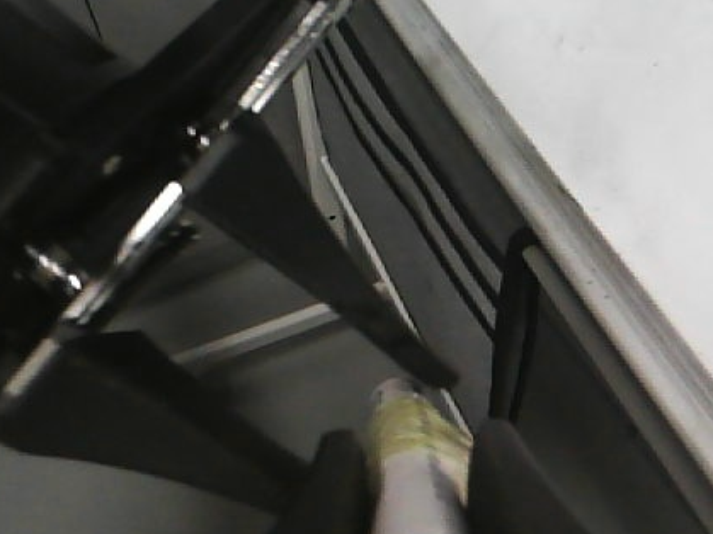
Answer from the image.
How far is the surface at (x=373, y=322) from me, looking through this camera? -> 16.9 centimeters
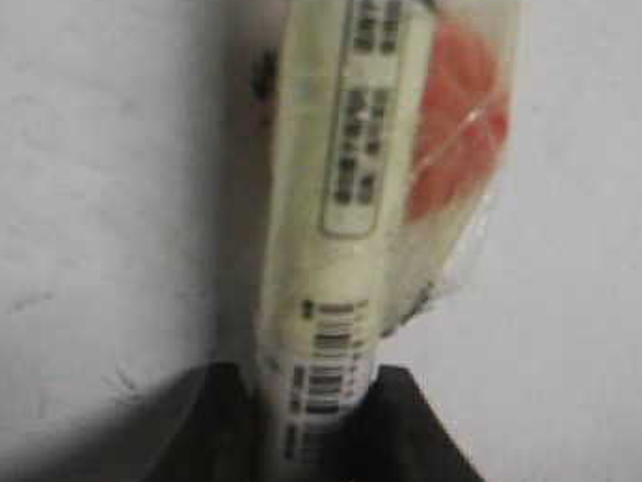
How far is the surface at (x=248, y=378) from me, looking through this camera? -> 12.1 centimeters
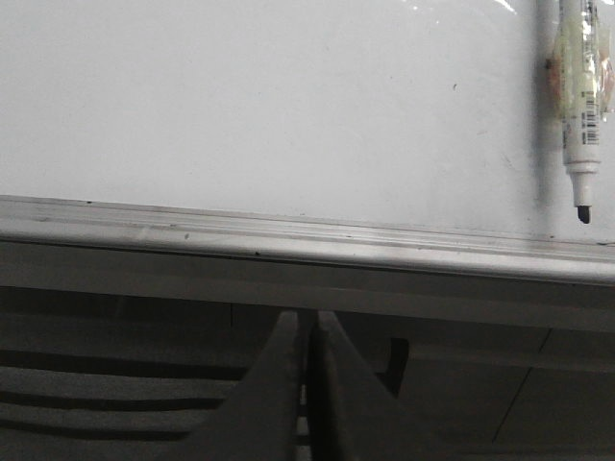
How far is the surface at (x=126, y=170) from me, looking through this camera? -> 23.0 centimeters
